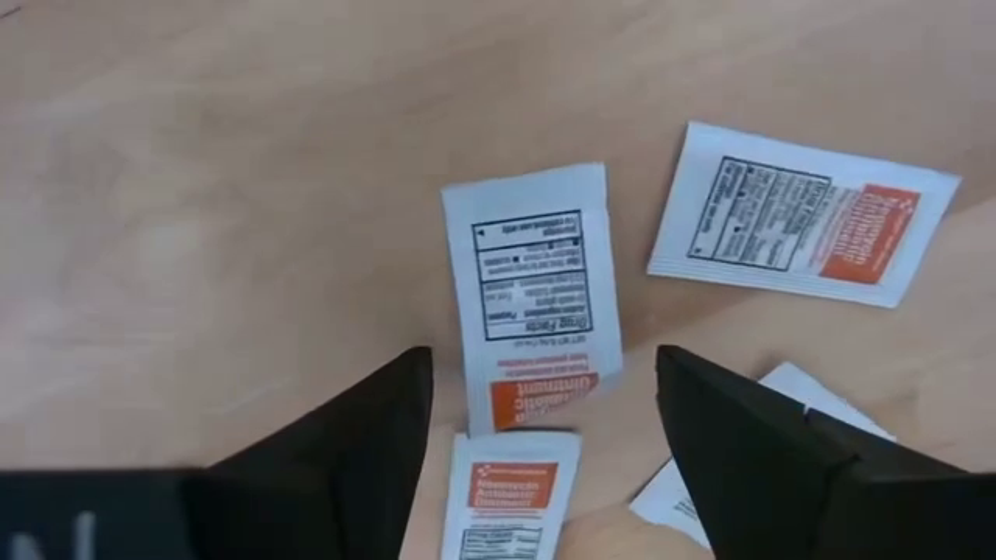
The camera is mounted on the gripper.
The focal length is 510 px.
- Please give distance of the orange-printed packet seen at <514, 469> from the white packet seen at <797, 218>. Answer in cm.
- About 8.7 cm.
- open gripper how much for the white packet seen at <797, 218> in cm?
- About 3.2 cm.
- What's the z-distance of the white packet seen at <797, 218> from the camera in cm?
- About 10.6 cm.
